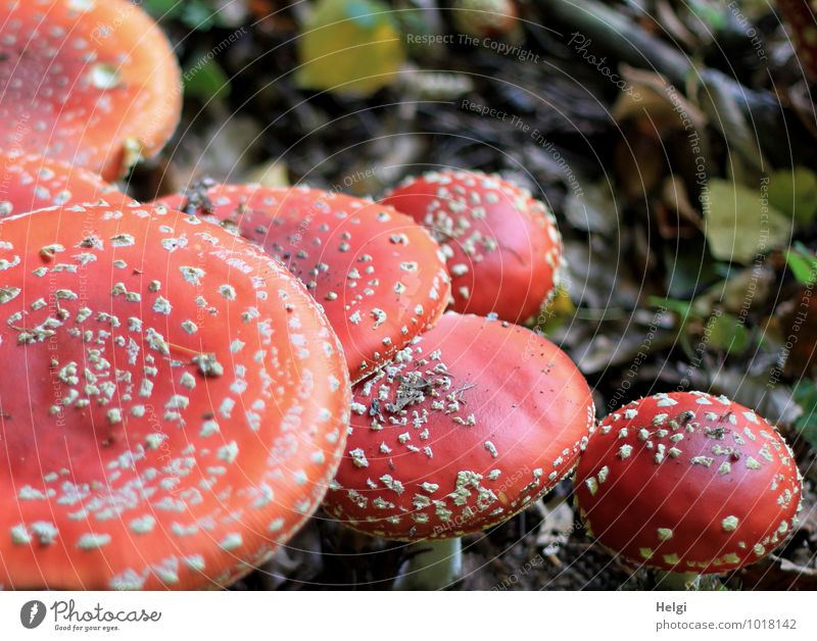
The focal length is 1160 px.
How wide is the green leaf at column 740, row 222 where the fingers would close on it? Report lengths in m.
Around 0.037 m.
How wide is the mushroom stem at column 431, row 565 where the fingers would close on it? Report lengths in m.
Around 0.018 m.
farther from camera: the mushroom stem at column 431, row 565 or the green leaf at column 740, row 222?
The green leaf.
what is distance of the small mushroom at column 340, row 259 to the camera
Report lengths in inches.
Around 13.9 in.
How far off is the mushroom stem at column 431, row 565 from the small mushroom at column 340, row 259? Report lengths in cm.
Around 11.1 cm.
